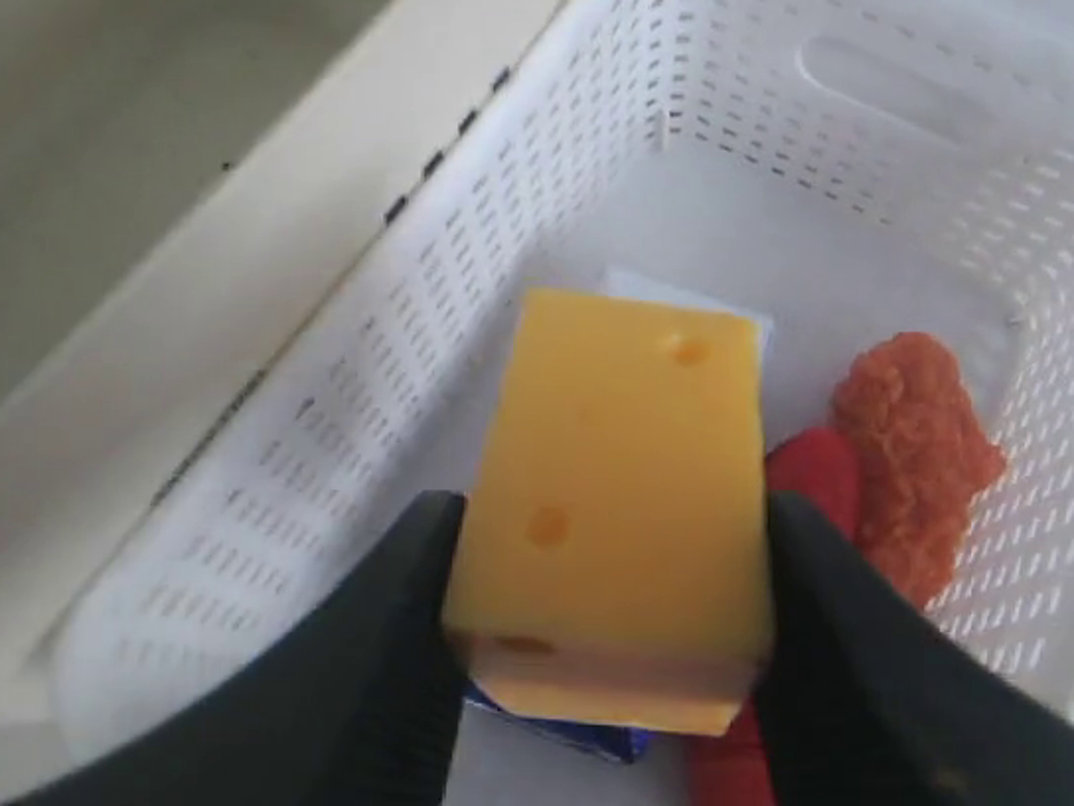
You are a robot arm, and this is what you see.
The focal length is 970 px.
1. Give me the longest visible dimension of the yellow cheese block near (x=620, y=451). I need it in inches.
Best guess, 2.1 inches.
2. will need to grip the yellow cheese block near (x=620, y=451), how wide is it
I need it in inches.
Probably around 1.3 inches.
